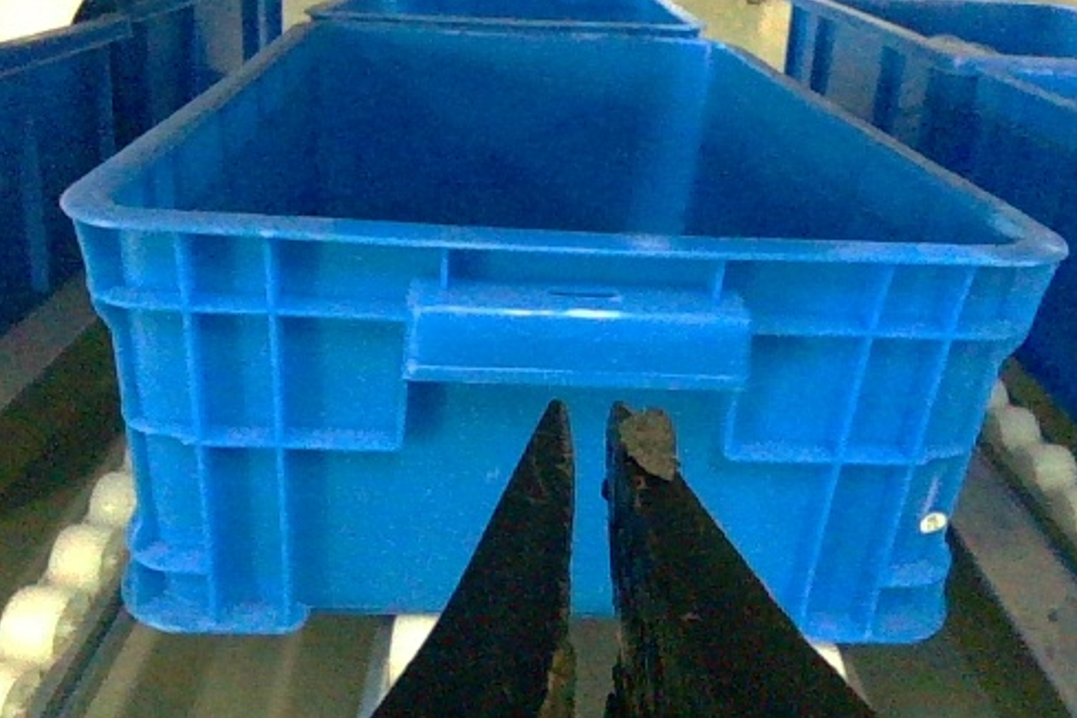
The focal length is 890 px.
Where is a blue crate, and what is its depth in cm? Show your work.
Pixel: (523, 258)
Edge pixels: (109, 324), (1023, 336)
Size in the image = sqrt((1023 - 109)^2 + (336 - 324)^2) = 914 px
True size ≈ 29.2 cm
Depth = focal length * true size / size in the image = 890 * 29.2 / 914 = 28.4 cm
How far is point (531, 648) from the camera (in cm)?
6.4
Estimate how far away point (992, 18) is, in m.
1.049
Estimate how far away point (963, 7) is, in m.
1.045
